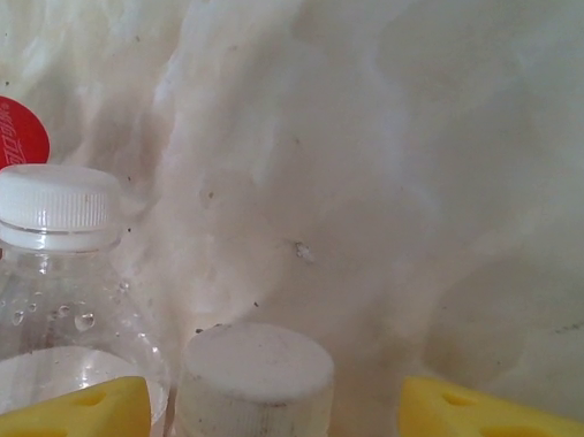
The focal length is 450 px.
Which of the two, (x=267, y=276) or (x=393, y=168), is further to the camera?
(x=267, y=276)

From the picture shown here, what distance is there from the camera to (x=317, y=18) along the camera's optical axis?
0.111 metres

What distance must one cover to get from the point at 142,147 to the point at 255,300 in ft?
0.215

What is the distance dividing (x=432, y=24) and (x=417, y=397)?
0.075m

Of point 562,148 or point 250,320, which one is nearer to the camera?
point 562,148

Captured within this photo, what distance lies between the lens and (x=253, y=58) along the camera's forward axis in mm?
123

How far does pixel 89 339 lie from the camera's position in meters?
0.121

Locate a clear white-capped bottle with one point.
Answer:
[31,292]

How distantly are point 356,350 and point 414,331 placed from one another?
1.6 centimetres

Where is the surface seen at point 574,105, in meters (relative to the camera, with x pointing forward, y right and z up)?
(0.084, 0.051, 0.021)

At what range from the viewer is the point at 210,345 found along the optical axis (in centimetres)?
9.5

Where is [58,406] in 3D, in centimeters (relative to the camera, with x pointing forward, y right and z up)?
(7.4, -4.0, -3.2)

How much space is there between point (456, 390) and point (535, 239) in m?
0.033

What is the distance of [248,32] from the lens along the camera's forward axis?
0.123 meters

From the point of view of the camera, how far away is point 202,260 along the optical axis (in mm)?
139

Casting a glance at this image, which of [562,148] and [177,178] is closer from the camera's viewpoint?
[562,148]

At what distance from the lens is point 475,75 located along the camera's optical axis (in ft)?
0.305

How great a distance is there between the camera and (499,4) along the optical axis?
9.0 cm
